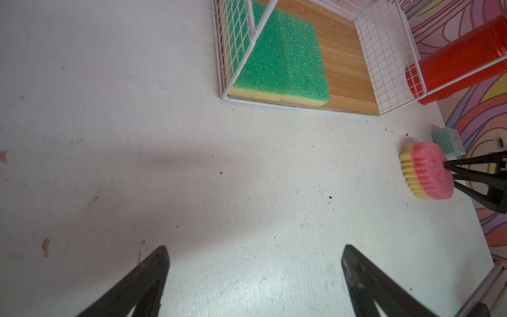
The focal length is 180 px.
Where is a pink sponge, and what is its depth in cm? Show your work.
Position in the image: (430, 182)
Endpoints: (404, 177), (444, 168)
Size in the image = √((444 - 404)² + (177 - 168)²) = 41 px
Physical size ≈ 7.2 cm
Depth = focal length · physical size / size in the image = 180 · 7.2 / 41 = 31.6 cm
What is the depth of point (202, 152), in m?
0.178
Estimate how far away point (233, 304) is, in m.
0.158
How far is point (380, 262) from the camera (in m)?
0.253
